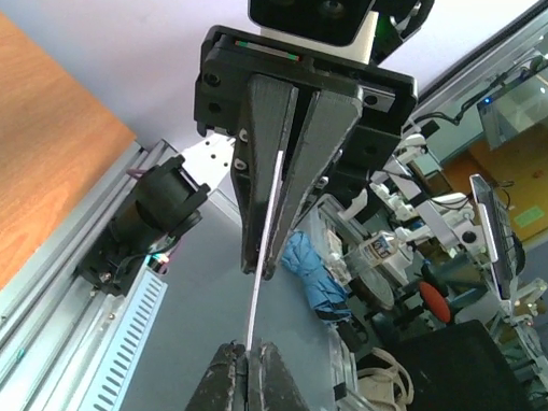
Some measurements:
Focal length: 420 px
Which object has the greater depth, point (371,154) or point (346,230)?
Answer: point (346,230)
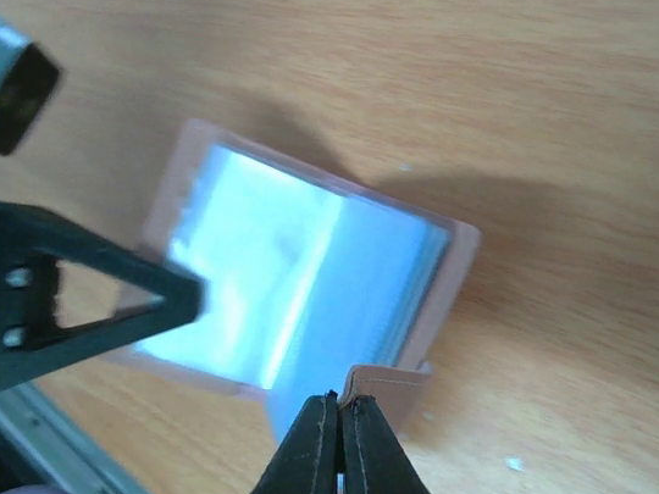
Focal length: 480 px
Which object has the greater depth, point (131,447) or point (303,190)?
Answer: point (131,447)
